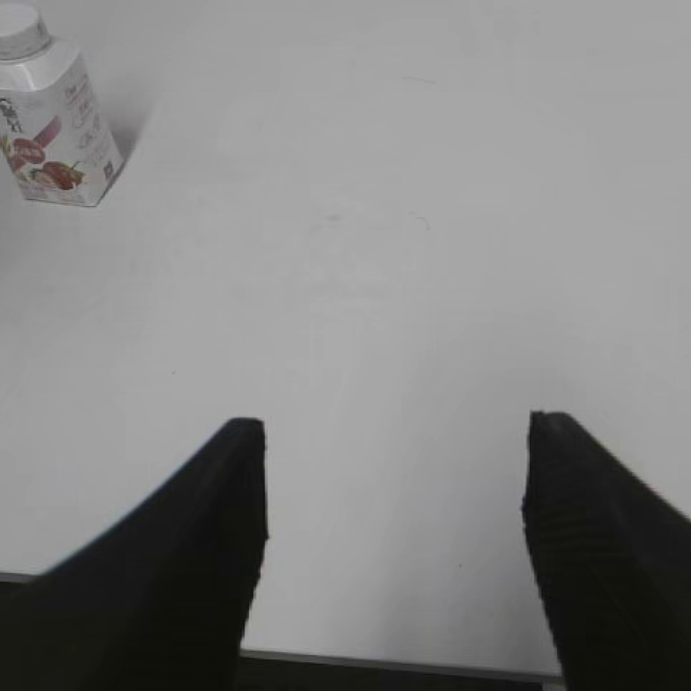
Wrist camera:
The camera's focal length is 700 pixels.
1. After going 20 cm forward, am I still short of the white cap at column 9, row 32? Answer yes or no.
yes
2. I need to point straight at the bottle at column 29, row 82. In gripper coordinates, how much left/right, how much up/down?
19.5 cm to the left, 3.0 cm up
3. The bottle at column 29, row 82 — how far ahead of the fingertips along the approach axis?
about 31.2 cm
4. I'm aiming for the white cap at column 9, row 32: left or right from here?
left
